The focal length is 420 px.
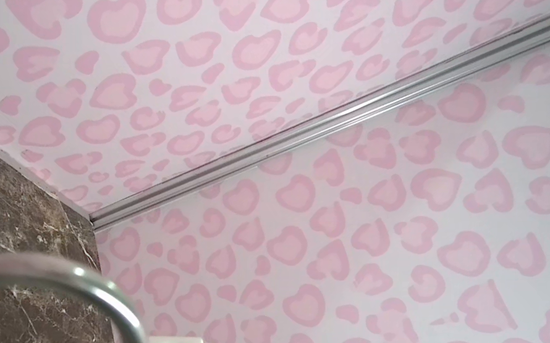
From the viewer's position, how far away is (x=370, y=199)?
85.0 centimetres

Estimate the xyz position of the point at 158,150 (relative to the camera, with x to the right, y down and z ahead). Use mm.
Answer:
(-216, -38, 758)

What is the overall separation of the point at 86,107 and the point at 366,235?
53.4 cm

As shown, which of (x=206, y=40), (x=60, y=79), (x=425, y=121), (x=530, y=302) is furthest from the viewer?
(x=425, y=121)

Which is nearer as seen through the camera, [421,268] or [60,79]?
[60,79]

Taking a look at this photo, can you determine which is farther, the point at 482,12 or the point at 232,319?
the point at 482,12

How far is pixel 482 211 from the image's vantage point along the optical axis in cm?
83.0

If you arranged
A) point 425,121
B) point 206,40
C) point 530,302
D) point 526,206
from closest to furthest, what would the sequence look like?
1. point 206,40
2. point 530,302
3. point 526,206
4. point 425,121

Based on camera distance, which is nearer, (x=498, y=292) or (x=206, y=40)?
(x=206, y=40)

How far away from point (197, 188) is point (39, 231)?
0.369 metres

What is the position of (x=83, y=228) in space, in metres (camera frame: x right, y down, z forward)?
(-0.365, 0.099, 0.737)

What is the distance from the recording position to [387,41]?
78.7 centimetres

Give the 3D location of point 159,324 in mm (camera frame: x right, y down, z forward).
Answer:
(-225, 285, 781)

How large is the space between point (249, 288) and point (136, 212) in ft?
0.924

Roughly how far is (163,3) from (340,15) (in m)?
0.275

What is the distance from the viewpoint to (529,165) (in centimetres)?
85.3

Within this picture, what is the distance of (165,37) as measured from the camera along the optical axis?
1.853 feet

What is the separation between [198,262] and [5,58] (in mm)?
503

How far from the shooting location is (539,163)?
0.853 metres

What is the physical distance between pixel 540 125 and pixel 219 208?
0.547m

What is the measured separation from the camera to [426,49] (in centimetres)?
85.0

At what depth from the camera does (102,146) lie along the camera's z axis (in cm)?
67.8

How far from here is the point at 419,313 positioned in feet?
2.538
